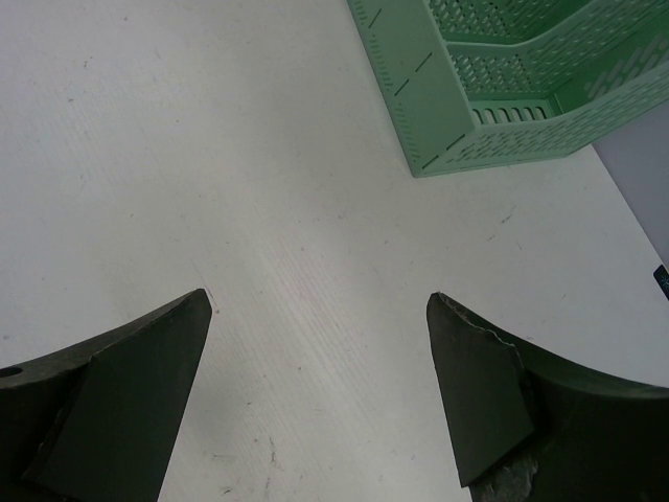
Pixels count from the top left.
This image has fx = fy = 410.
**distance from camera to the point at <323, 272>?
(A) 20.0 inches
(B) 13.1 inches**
B

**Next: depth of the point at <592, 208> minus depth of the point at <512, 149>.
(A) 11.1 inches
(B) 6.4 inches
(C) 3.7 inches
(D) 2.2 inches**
C

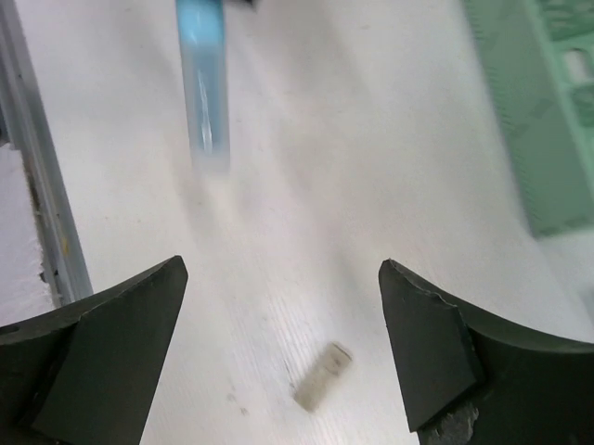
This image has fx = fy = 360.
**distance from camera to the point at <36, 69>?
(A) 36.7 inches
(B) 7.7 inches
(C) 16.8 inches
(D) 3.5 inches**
C

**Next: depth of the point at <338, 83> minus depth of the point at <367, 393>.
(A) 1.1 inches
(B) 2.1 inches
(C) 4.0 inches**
B

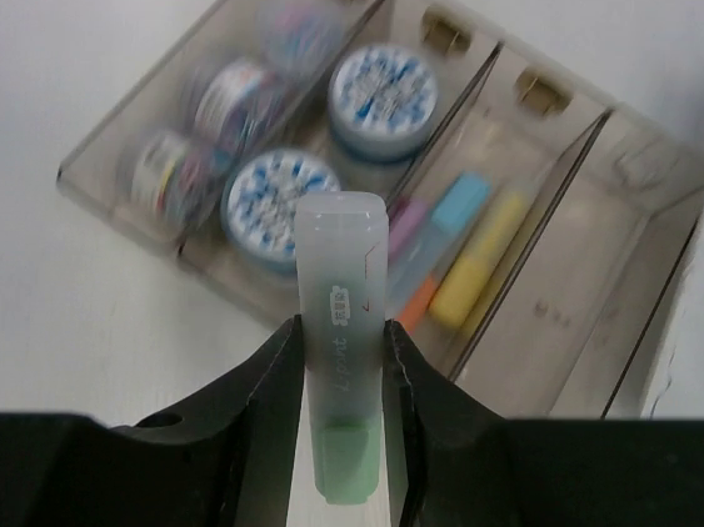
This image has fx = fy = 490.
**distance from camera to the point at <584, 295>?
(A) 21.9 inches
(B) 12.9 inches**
B

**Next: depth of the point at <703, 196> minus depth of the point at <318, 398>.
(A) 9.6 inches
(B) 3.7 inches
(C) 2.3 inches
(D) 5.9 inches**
D

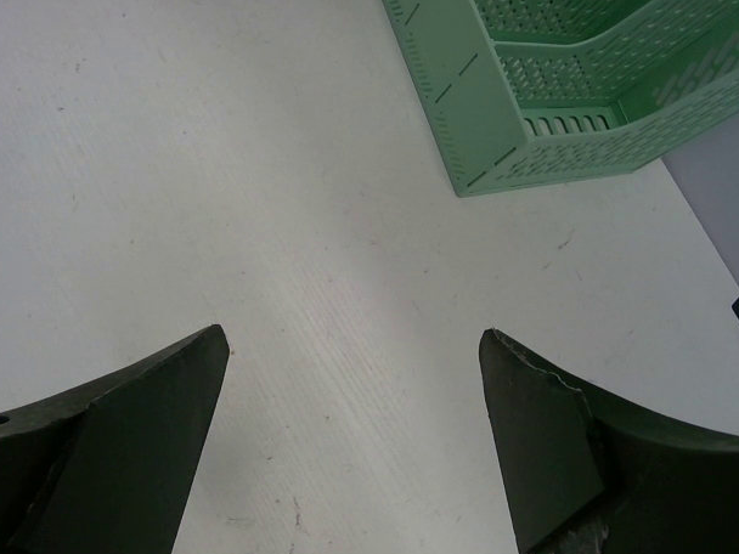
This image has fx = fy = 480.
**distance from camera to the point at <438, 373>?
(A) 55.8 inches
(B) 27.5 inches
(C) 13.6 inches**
C

